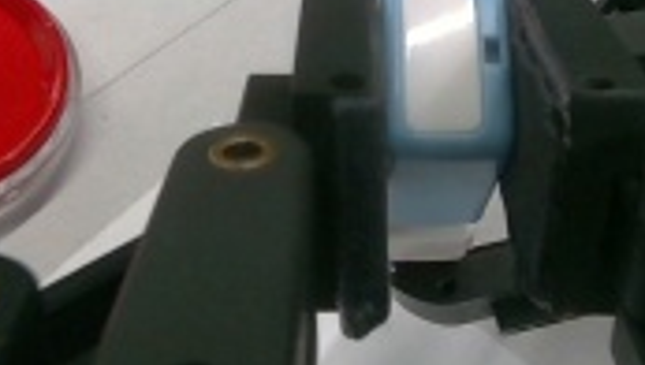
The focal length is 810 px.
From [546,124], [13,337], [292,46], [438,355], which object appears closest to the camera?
[13,337]

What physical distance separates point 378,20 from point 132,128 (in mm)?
128

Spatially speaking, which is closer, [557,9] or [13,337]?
[13,337]

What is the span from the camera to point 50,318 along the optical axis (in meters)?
0.08

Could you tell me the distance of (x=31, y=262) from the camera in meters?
0.19

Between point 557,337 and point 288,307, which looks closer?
point 288,307

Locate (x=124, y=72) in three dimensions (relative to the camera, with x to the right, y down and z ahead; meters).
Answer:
(-0.054, -0.031, 0.225)

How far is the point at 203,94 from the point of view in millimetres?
228

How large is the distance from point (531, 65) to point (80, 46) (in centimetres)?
16.4

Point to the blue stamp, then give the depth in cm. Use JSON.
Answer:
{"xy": [441, 80], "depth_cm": 10.1}

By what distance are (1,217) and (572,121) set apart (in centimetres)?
15.0

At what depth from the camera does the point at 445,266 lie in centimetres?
13.9

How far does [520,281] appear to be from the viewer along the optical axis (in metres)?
0.10

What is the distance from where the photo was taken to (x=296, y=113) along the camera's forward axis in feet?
0.29

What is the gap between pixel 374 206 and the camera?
0.09 meters

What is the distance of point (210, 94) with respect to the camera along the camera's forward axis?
22.8 cm

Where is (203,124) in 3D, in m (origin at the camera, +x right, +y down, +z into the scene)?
(-0.032, -0.016, 0.222)
